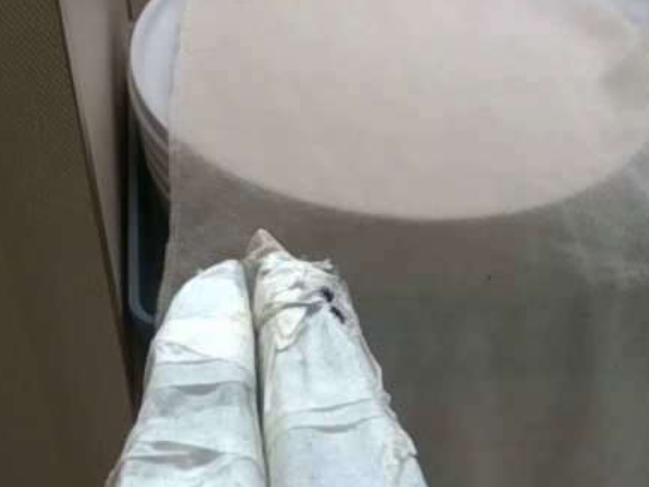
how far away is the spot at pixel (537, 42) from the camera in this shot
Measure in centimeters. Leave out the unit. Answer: 48.0
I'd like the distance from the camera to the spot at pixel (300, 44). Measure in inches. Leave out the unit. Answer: 18.4
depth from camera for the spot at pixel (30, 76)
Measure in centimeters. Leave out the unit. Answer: 27.6
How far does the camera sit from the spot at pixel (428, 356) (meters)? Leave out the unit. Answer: 0.399
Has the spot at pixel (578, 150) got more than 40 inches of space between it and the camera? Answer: no
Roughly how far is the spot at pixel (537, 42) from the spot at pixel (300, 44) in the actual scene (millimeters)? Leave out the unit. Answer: 111
